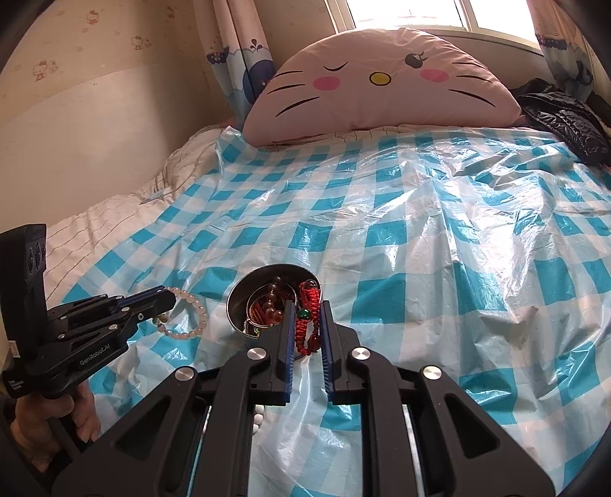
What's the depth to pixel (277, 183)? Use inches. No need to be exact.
Approximately 24 inches
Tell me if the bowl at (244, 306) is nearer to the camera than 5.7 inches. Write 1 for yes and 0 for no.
0
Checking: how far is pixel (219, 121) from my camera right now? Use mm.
Approximately 1129 millimeters
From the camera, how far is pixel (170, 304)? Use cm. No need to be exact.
Approximately 18 centimeters
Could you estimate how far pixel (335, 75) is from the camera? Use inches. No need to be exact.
Approximately 26 inches
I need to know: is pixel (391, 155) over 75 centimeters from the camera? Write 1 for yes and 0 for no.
0
